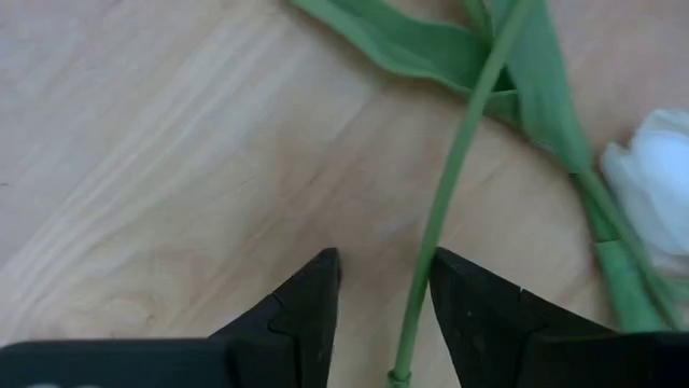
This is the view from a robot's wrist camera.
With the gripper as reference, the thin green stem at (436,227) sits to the right.
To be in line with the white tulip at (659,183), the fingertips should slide 7.5 centimeters right.
